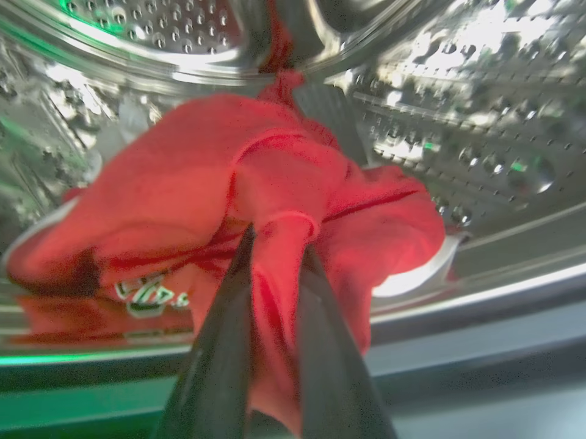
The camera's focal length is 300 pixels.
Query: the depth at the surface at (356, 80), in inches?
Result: 13.5 inches.
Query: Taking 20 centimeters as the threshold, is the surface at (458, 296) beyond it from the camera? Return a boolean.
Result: False
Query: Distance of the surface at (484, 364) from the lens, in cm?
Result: 11.8 centimeters.
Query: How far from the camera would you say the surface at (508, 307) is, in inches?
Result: 4.8 inches.
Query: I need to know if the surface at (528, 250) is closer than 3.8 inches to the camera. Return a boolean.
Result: False
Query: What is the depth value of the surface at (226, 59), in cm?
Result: 33.3 centimeters.
